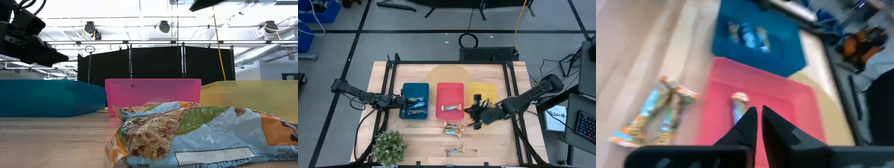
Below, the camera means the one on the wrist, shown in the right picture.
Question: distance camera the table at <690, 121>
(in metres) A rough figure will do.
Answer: 0.28

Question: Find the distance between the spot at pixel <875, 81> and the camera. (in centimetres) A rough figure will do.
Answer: 249

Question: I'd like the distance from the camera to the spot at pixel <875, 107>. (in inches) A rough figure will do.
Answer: 85

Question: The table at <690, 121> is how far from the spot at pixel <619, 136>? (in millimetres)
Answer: 104

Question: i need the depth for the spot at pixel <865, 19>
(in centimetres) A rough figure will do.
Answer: 321

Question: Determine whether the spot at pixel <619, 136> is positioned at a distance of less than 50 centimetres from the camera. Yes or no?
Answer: Yes

